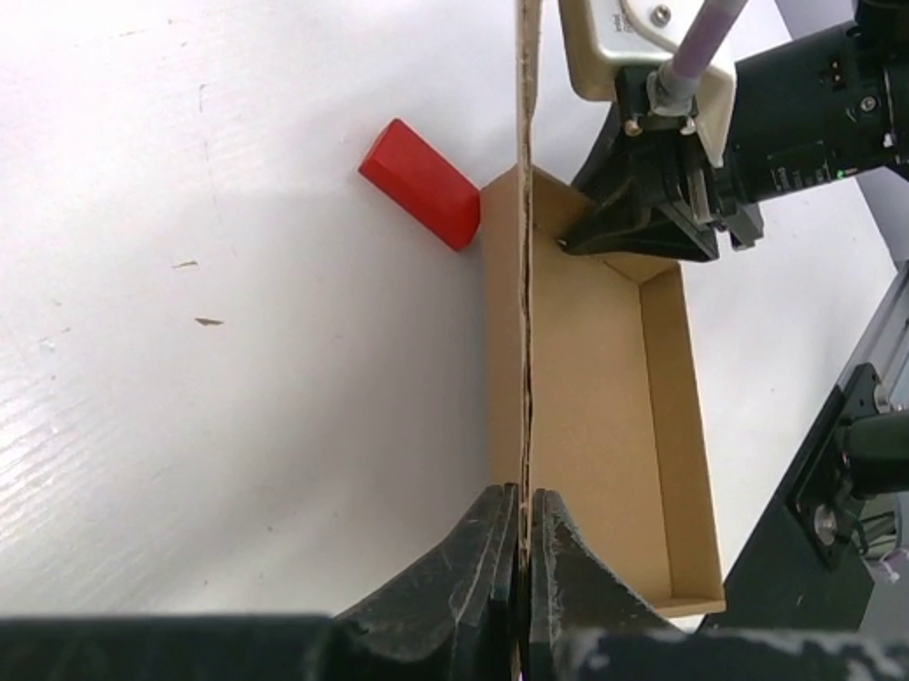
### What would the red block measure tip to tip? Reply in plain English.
The overall length of the red block works out to 5.8 cm.

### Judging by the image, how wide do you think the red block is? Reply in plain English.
The span of the red block from edge to edge is 3.1 cm.

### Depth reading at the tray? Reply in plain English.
Along the camera's viewing axis, the tray is 35.6 cm out.

